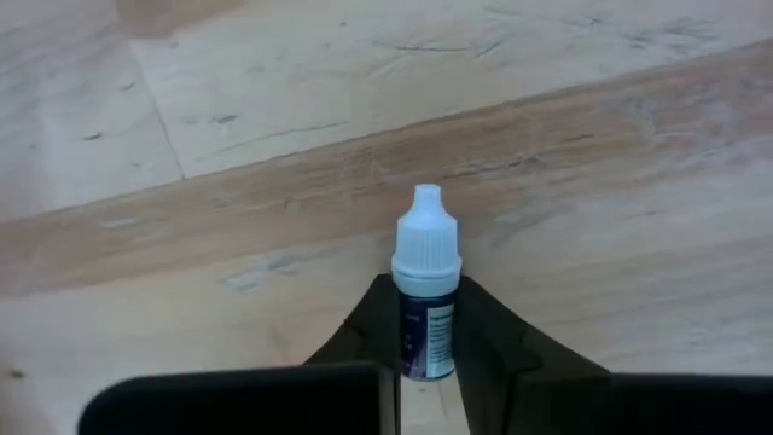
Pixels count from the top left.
Q: Tell me the width of the small white-capped bottle in the real world. Report lengths in cm. Digits only.
A: 1.5
Q: Let me know the length of the small white-capped bottle. Report lengths in cm. Digits only.
A: 4.7
Q: What's the distance from my viewpoint to the small white-capped bottle in cm? Digits only.
A: 9.1
